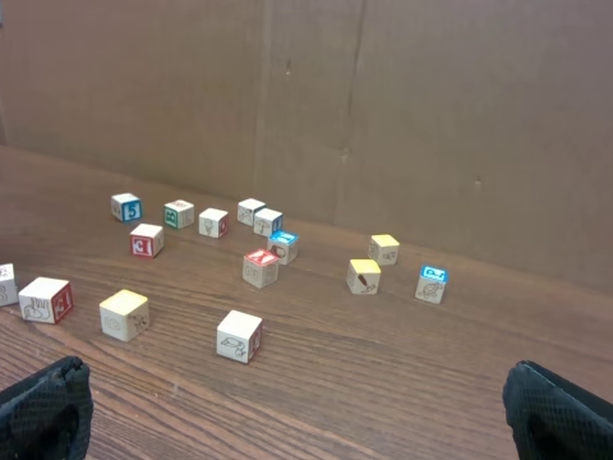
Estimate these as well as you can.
which nearer the spot at (180, 26) vs the spot at (96, 274) = The spot at (96, 274)
the spot at (160, 401) distance to camera = 12 inches
the spot at (82, 173) range from camera = 30 inches
closer: the spot at (517, 272) or the spot at (166, 326) = The spot at (166, 326)
viewer distance to the spot at (198, 427) = 12 inches
estimated 3D distance, the spot at (166, 326) to the spot at (180, 26) = 19 inches
